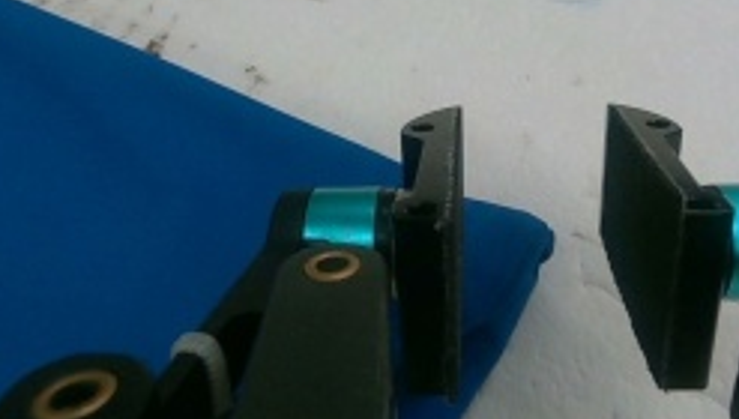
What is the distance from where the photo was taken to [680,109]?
14.9 cm

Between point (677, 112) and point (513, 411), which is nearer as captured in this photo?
point (513, 411)

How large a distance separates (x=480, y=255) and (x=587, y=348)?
2.9 cm

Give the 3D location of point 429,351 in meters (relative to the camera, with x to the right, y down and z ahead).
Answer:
(0.008, 0.018, 0.082)

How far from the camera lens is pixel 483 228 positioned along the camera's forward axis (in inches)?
4.93

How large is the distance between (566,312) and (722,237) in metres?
0.06

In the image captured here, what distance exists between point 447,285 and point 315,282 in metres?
0.02

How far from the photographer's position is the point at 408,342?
0.08 m

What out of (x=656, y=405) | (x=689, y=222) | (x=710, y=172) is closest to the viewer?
(x=689, y=222)

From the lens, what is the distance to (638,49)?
15.9cm

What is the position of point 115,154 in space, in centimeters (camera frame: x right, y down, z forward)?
(-6.0, -1.4, 16.6)

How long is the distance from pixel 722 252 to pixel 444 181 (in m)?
0.04

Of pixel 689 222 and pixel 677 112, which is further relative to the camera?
pixel 677 112

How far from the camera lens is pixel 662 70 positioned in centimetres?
15.5

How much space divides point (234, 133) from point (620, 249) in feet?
0.33

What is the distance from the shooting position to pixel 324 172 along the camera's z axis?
0.15 meters

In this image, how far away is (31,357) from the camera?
0.14 meters

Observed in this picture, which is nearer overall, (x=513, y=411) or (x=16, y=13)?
(x=513, y=411)

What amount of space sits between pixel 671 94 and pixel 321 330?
12.4cm

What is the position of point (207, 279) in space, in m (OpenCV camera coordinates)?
(-0.033, 0.015, 0.146)

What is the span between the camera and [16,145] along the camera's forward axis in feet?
0.57

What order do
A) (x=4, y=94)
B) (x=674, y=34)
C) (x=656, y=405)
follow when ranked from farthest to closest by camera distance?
(x=4, y=94), (x=674, y=34), (x=656, y=405)

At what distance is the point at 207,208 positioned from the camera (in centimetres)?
15.4
